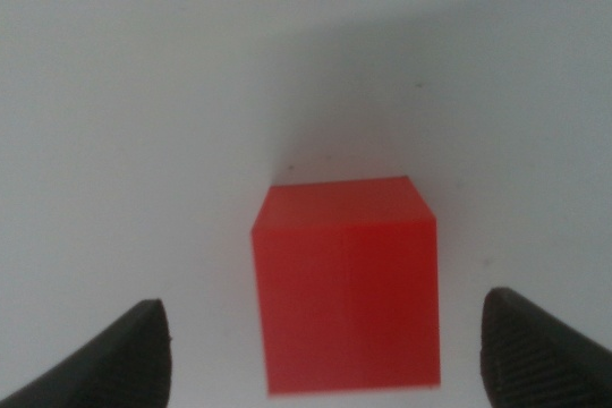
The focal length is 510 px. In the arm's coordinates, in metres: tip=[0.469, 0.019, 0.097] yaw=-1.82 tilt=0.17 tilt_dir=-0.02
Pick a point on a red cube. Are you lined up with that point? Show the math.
Red cube: at (345, 287)
Going straight down, the gripper lands at: (334, 294)
Error right in the image ≈ 0.004 m
Error up in the image ≈ 0.002 m
Image right, in the arm's axes = (cos(yaw), sin(yaw)) = (cos(-1.82), sin(-1.82)) = (-0.247, -0.969)
Image up, in the arm's axes = (-sin(yaw), cos(yaw)) = (0.969, -0.247)
Move = error right × image right + error up × image up = 0.004 × (-0.247, -0.969) + 0.002 × (0.969, -0.247) = (0.001, -0.004) m
Target = tip + move = (0.469, 0.019) + (0.001, -0.004) = (0.470, 0.015) m
Distance to move = √(0.001² + (-0.004)²) = 0.004 m
Lined up (within 0.02 m)? 0.004 < 0.02, so yes
